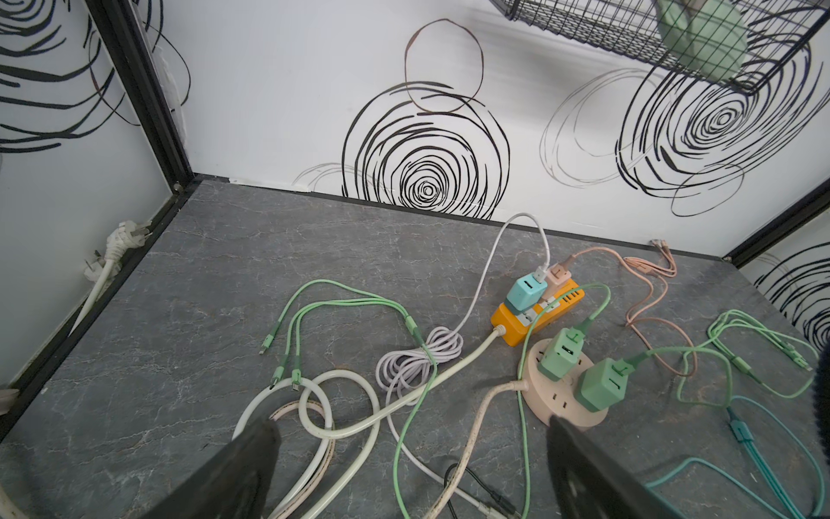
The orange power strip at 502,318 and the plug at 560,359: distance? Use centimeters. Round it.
I get 9 centimeters.
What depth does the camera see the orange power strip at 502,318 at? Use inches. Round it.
Approximately 16 inches.
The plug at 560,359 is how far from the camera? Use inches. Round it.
The camera is 13 inches from the plug at 560,359.
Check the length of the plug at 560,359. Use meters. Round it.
0.06 meters end to end.
